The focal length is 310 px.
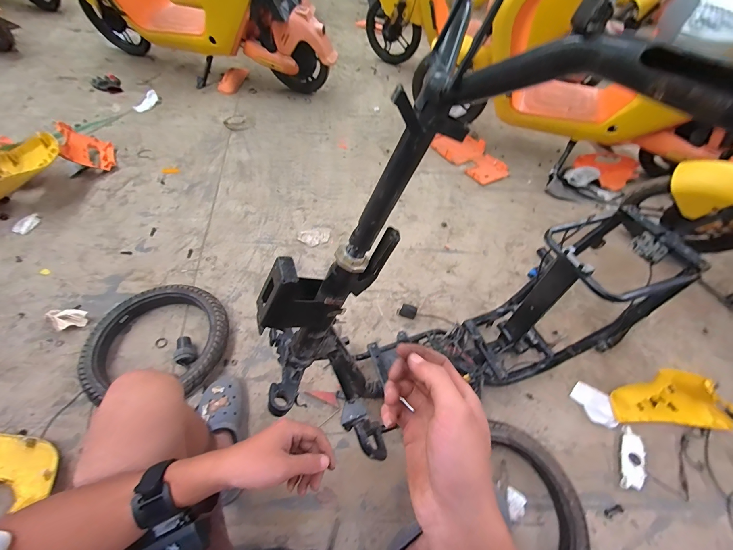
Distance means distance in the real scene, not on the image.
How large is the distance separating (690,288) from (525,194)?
0.678 metres

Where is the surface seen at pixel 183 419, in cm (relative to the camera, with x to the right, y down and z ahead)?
(-26.2, 20.7, 45.1)

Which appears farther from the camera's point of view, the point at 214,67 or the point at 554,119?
the point at 214,67

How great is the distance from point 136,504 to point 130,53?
7.359 feet

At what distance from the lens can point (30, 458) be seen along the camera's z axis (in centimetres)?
70.3

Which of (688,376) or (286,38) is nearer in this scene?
(688,376)

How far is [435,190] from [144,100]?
4.637 ft

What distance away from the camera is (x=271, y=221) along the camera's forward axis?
3.956 ft

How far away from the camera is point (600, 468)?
0.791 meters

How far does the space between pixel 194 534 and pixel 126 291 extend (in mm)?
879

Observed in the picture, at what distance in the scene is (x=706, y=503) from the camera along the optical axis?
0.758m

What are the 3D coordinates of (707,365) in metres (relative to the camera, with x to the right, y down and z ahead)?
(1.054, 0.280, 0.971)

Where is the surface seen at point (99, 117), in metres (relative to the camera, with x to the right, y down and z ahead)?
(-1.151, -0.678, 1.354)

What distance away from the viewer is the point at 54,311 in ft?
2.885

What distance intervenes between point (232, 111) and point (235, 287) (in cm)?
109.9

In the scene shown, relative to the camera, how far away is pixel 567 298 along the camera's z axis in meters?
1.101

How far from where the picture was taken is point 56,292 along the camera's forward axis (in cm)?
94.5

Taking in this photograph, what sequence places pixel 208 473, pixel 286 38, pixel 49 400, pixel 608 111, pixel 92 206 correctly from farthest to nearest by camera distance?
pixel 286 38 > pixel 608 111 > pixel 92 206 > pixel 49 400 > pixel 208 473

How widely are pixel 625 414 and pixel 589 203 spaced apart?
0.938 m

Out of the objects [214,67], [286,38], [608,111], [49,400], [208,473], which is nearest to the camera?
[208,473]

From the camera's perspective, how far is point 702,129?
125.5cm

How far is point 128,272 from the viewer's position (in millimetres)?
1004
